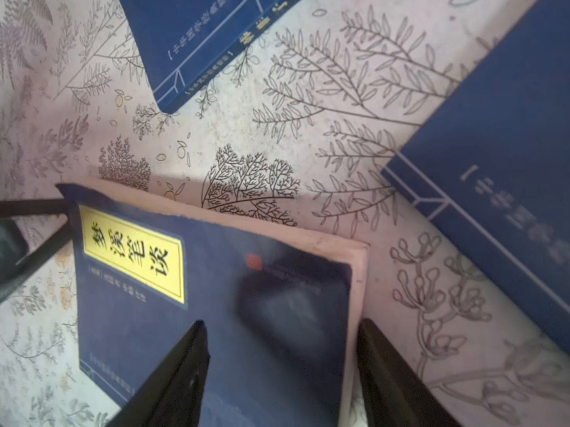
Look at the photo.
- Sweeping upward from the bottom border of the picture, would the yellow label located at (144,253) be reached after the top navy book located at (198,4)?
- No
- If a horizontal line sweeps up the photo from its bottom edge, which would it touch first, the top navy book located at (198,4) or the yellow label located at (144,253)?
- The yellow label
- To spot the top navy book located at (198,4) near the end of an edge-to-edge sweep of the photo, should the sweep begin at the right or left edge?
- Right
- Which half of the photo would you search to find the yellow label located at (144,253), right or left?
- Left
